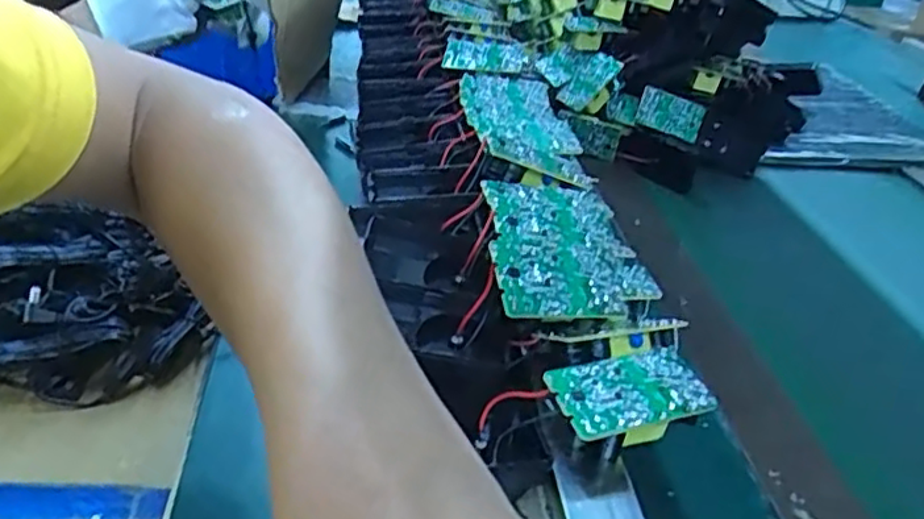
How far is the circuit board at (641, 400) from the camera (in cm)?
31.8
